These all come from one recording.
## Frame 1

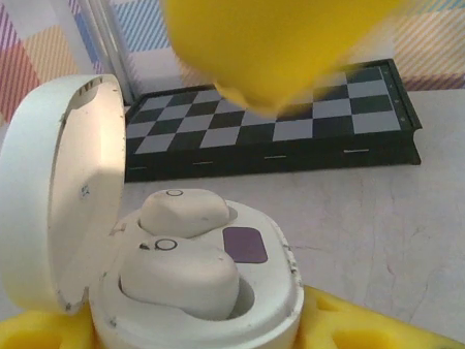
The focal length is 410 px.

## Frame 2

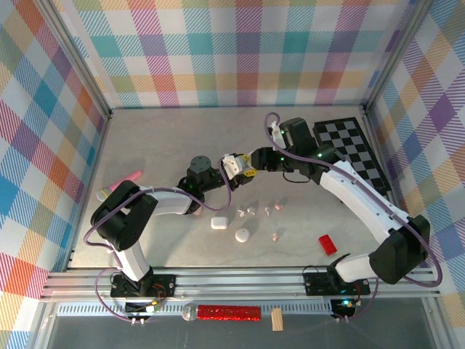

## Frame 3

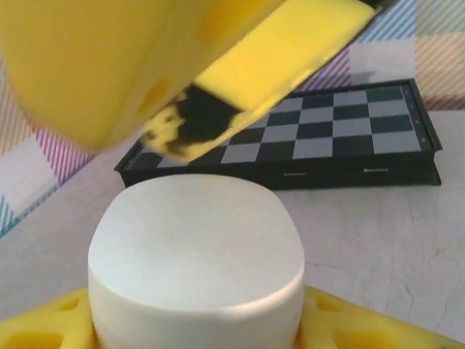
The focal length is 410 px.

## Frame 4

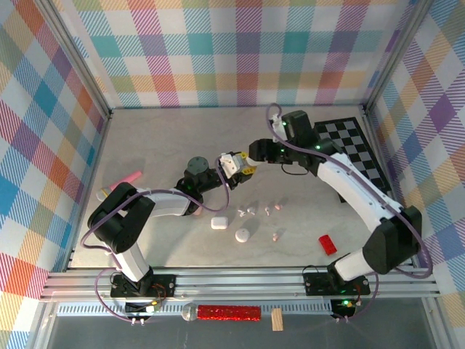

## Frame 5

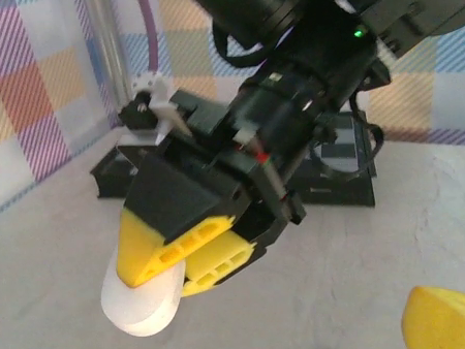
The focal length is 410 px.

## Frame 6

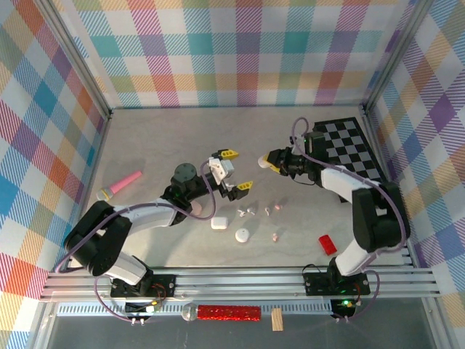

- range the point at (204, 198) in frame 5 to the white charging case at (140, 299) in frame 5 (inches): 2.4
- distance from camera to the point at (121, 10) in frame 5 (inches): 28.7
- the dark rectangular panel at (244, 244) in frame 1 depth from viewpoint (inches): 3.2
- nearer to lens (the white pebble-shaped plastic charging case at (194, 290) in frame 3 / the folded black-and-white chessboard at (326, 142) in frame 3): white pebble-shaped plastic charging case
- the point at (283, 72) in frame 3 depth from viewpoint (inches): 4.1
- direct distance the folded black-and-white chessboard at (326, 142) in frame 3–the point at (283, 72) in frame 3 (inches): 13.8
